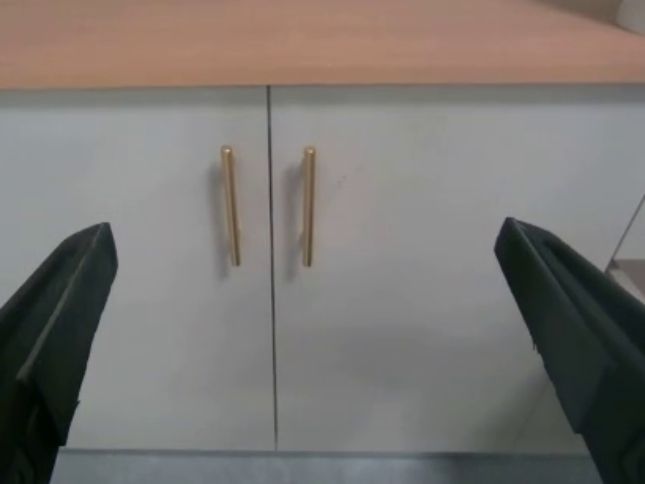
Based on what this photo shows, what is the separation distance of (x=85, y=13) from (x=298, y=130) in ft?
1.094

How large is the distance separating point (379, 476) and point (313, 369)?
35.8 cm

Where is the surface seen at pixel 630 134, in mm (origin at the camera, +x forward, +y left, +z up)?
(533, -300, 105)

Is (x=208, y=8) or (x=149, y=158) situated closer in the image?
(x=149, y=158)

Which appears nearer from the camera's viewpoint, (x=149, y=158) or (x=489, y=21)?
(x=149, y=158)

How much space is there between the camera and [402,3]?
717 millimetres

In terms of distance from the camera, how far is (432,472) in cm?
96.7

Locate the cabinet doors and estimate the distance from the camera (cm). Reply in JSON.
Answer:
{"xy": [273, 256], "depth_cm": 59.2}

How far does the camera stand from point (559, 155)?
540 millimetres

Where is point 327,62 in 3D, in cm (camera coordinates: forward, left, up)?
(47.6, -0.2, 16.5)

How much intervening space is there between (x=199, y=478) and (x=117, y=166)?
664 mm

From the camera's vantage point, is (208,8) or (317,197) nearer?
(317,197)

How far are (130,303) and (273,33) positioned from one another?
14.34 inches

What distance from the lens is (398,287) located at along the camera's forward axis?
641 mm

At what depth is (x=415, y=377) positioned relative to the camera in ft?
2.494

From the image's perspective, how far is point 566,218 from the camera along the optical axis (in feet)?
1.951

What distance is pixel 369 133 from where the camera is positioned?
1.651 feet

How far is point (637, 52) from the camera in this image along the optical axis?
51.8 cm
